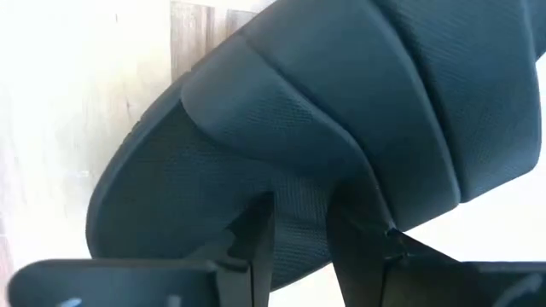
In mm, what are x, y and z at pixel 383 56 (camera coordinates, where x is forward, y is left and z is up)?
(81, -32, 29)

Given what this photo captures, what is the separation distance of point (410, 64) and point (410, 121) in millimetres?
18

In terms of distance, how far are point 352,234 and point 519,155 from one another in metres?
0.08

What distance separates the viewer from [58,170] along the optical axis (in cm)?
9.1

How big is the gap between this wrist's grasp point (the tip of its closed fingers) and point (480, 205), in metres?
0.14

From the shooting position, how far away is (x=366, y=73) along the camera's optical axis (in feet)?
0.27

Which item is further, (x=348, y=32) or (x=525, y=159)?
(x=525, y=159)

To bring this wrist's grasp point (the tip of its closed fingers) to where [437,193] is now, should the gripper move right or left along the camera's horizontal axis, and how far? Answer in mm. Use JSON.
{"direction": "right", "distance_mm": 51}

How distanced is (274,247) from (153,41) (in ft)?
0.27

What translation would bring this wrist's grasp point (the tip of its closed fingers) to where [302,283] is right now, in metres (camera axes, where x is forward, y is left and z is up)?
(0.035, -0.004, -0.049)

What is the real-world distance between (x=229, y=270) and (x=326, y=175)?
0.199 ft

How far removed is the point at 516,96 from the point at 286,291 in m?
0.13

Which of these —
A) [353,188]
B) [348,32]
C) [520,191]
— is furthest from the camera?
[520,191]

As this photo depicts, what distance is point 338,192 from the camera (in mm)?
99

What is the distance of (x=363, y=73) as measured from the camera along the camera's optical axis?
8.2 cm

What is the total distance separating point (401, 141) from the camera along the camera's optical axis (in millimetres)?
93

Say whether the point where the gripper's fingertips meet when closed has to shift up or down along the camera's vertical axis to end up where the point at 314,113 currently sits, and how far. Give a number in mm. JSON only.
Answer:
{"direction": "up", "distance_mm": 31}

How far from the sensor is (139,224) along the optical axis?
9.7 centimetres

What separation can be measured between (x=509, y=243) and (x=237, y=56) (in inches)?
9.55

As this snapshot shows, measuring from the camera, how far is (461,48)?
8.2 cm

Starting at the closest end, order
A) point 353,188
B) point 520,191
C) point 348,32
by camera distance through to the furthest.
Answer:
point 348,32 → point 353,188 → point 520,191

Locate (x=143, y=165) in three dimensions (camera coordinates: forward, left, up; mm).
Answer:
(89, 42, -4)

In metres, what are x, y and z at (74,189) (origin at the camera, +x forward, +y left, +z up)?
(0.095, 0.069, -0.012)

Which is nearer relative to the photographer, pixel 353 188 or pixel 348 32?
pixel 348 32

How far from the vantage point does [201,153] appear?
90mm

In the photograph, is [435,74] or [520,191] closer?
[435,74]

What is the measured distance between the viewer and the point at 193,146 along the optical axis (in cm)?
8.9
